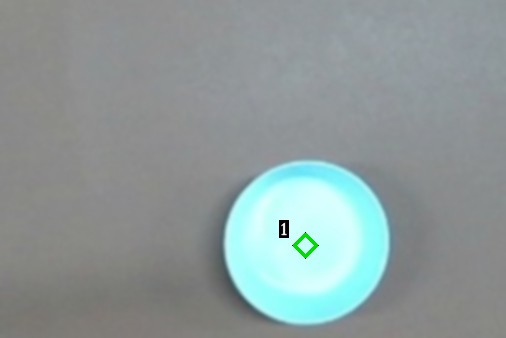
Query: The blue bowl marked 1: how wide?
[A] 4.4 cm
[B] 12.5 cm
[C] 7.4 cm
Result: [B] 12.5 cm
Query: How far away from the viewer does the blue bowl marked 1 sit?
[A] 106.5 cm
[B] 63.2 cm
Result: [B] 63.2 cm
